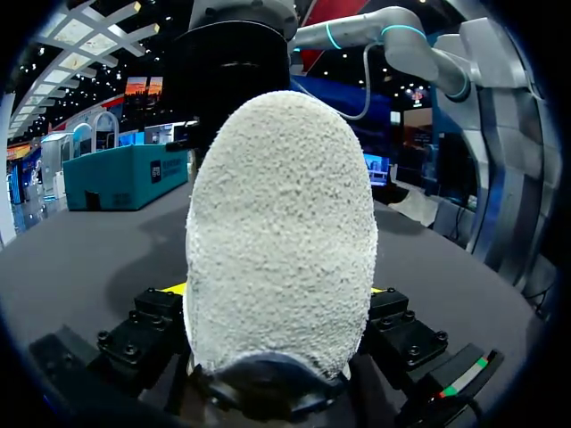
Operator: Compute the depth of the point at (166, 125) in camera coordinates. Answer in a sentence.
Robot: Measured from the camera, the point at (166, 125) is 4356 mm away.
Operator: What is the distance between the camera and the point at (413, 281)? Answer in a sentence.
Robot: The z-distance from the camera to the point at (413, 281) is 160 mm.
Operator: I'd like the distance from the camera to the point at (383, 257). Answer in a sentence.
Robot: Looking through the camera, the point at (383, 257) is about 211 mm away.
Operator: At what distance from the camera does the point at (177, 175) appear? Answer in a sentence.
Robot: From the viewpoint of this photo, the point at (177, 175) is 539 mm away.
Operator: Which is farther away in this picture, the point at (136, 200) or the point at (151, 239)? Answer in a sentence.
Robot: Between the point at (136, 200) and the point at (151, 239), the greater distance from the camera belongs to the point at (136, 200).
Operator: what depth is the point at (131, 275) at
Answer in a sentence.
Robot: The camera sees the point at (131, 275) at a depth of 144 mm.
